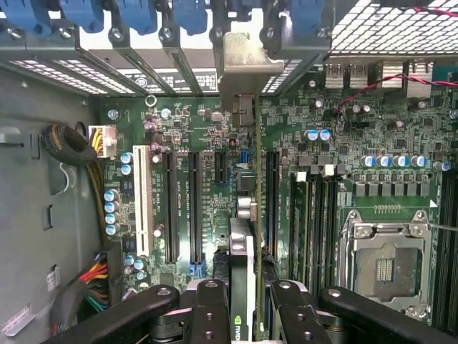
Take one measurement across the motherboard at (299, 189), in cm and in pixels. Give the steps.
True size ~ 27.5 cm
Opposite edges: (104, 168), (440, 205)
Apparent size = sqrt((440 - 104)**2 + (205 - 168)**2) = 338 px
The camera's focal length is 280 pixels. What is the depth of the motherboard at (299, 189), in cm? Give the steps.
Depth = focal length * true size / apparent size = 280 * 27.5 / 338 = 22.8 cm
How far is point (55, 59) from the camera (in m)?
0.123
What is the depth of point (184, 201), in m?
0.228
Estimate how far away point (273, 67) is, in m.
0.121
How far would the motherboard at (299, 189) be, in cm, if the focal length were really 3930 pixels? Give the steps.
Depth = focal length * true size / apparent size = 3930 * 27.5 / 338 = 319.7 cm
